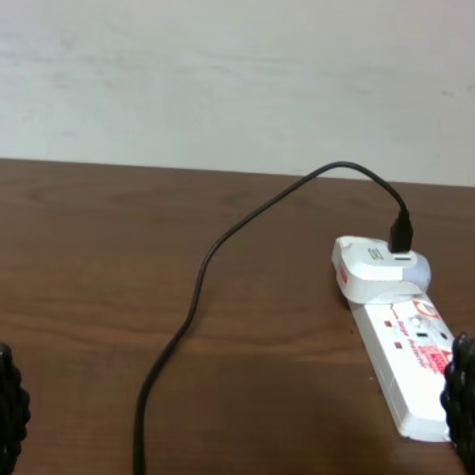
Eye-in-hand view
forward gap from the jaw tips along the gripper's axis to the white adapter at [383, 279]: 21.5 cm
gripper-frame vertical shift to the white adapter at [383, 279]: 9.6 cm down
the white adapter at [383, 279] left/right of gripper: Right
